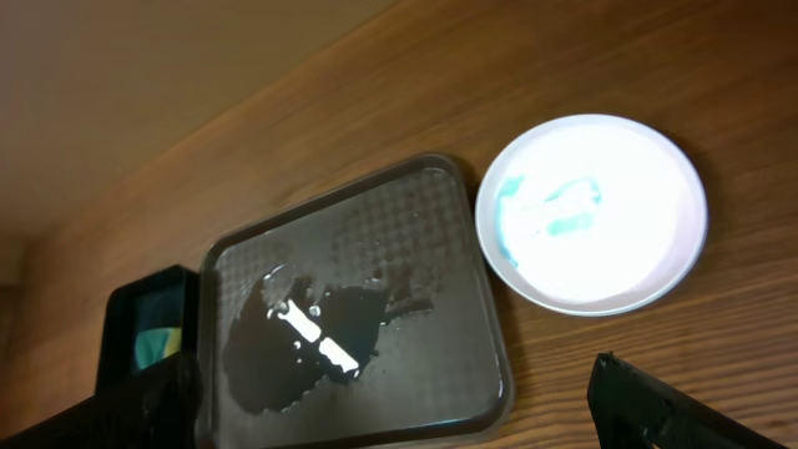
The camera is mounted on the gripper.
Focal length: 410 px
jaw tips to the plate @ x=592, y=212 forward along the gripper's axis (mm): 275
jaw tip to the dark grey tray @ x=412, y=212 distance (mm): 376
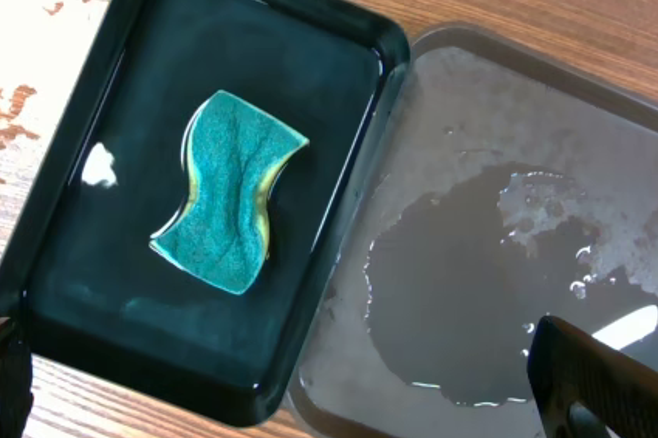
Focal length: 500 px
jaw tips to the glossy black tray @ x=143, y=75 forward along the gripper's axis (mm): 259
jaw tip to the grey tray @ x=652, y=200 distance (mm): 382
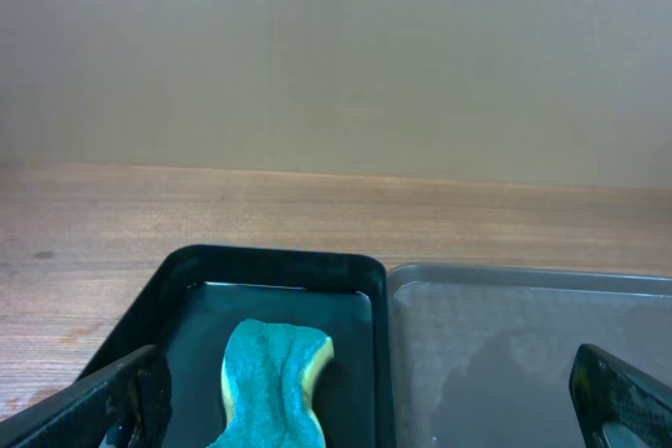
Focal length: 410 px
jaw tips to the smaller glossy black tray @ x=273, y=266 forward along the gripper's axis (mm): 232
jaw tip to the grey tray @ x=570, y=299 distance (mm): 359
